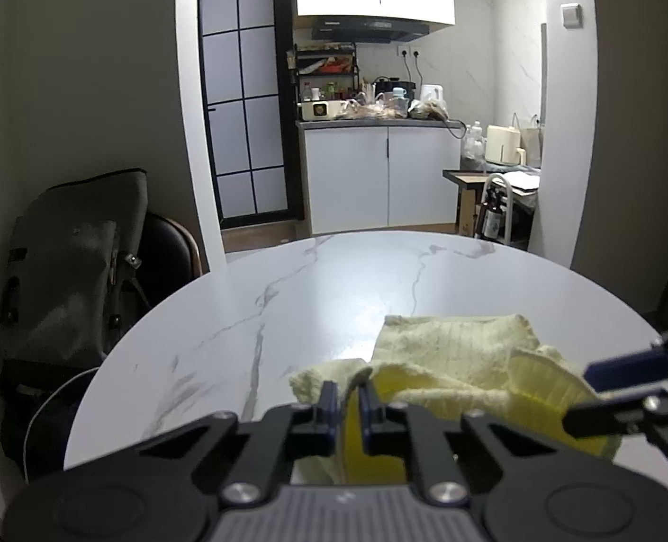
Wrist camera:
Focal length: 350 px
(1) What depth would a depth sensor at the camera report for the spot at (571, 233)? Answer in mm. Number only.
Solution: 1000
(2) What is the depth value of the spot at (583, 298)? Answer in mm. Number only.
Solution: 330
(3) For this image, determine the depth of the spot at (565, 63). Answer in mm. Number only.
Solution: 831
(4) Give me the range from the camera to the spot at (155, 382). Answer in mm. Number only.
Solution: 249
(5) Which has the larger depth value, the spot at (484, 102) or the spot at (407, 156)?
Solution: spot at (484, 102)
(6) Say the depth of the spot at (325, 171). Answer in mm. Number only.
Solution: 1975
